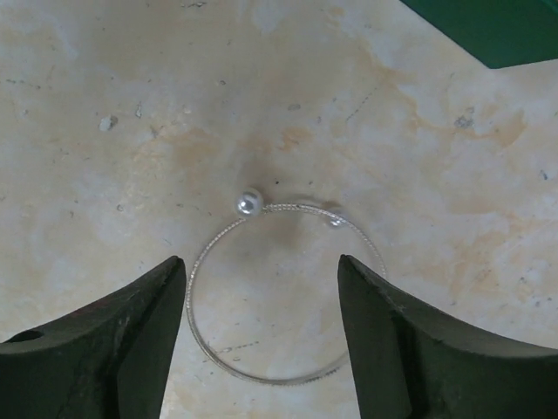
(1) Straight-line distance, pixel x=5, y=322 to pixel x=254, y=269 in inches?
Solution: 5.0 inches
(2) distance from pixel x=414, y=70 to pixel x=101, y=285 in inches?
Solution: 7.3 inches
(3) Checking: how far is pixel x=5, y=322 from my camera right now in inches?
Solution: 7.3 inches
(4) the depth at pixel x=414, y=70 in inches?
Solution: 7.1 inches
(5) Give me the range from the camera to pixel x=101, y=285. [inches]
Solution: 7.4 inches
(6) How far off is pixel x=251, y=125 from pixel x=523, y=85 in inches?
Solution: 5.4 inches
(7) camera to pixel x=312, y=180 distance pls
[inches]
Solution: 7.4 inches
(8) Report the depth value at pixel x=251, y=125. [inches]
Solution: 7.0 inches
